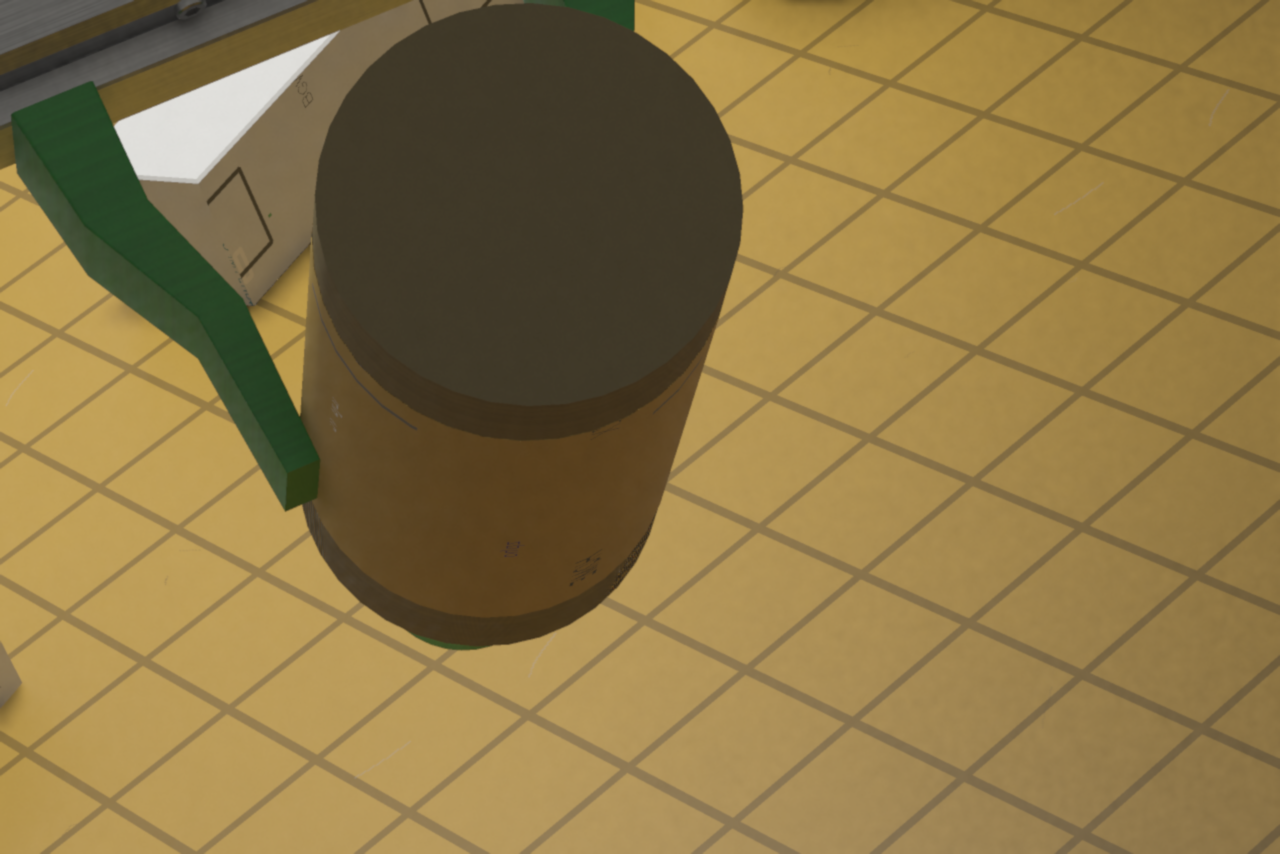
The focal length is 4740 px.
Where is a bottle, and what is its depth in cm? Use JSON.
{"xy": [509, 316], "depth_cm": 62.4}
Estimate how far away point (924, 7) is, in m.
1.202
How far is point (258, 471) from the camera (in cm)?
113.1
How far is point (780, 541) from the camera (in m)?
1.040
